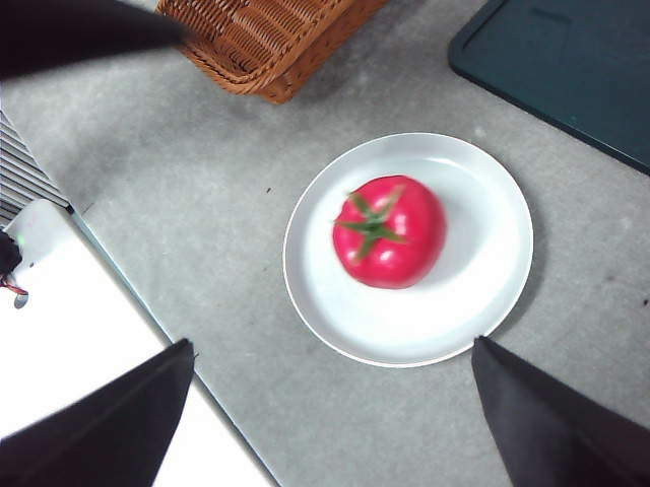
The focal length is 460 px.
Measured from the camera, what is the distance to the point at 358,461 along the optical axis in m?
0.312

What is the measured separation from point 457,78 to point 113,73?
1.365 feet

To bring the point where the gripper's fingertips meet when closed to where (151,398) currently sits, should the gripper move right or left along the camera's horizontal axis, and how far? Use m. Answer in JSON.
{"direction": "left", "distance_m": 0.040}

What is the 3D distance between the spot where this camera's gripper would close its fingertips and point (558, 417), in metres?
0.057

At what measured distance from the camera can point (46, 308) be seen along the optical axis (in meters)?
0.455

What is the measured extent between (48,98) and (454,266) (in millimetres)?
558

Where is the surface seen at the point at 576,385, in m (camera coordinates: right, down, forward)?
(0.151, 0.089, 0.285)

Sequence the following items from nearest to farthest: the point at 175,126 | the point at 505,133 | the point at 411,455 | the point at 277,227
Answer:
the point at 411,455 → the point at 505,133 → the point at 277,227 → the point at 175,126

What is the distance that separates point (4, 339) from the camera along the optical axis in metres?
0.459

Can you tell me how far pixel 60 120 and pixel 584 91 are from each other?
56.7cm

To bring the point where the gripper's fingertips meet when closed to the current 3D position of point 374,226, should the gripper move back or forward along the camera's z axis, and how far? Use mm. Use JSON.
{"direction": "forward", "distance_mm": 189}

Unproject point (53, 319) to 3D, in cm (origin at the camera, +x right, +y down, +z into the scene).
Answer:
(-27.2, 7.5, 44.7)

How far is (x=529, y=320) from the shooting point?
308 mm

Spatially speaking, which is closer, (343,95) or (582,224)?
(582,224)

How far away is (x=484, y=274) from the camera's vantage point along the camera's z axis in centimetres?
32.5

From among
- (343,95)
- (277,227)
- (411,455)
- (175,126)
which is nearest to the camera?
(411,455)

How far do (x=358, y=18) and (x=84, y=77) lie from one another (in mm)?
366

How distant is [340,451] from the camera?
31.7 centimetres

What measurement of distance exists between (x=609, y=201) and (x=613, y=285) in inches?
2.38

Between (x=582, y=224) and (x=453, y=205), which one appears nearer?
(x=582, y=224)

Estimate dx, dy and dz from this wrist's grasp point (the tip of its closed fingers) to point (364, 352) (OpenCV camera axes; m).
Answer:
(0.021, 0.049, 0.203)

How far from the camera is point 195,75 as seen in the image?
0.510 m

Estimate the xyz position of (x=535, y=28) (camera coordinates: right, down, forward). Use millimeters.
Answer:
(168, -178, 382)

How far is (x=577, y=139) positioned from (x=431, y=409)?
0.734 ft

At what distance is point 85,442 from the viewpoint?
0.078 meters

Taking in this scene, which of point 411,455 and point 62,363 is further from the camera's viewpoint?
point 62,363

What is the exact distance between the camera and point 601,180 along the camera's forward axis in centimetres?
32.5
